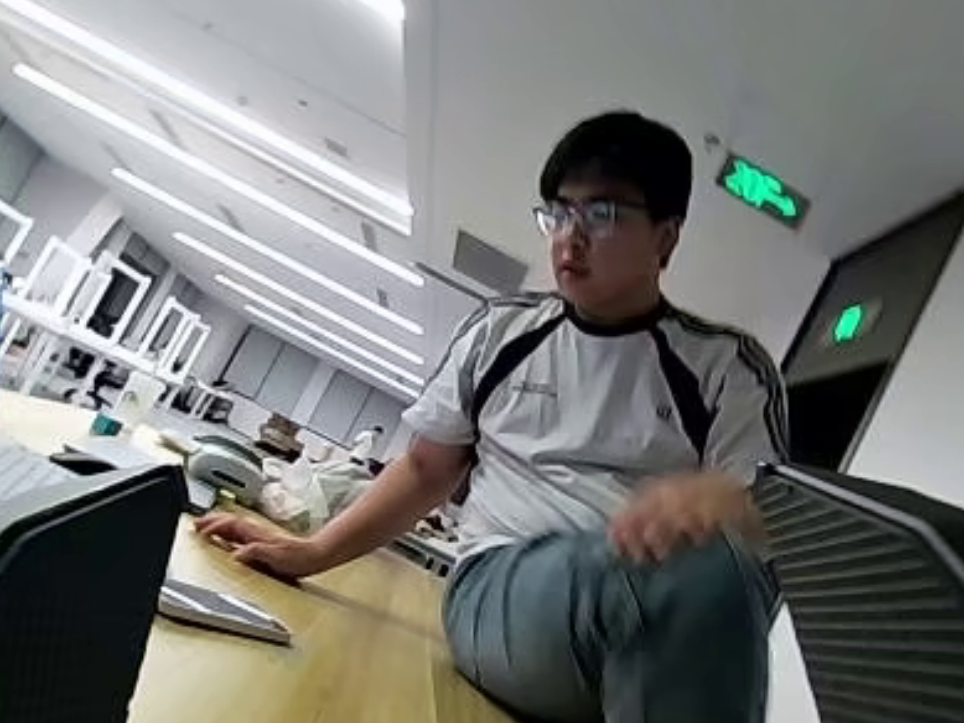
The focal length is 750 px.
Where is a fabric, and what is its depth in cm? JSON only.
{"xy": [571, 407], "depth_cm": 108.5}
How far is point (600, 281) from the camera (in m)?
1.05
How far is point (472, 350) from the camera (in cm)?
119.0
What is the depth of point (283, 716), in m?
0.59
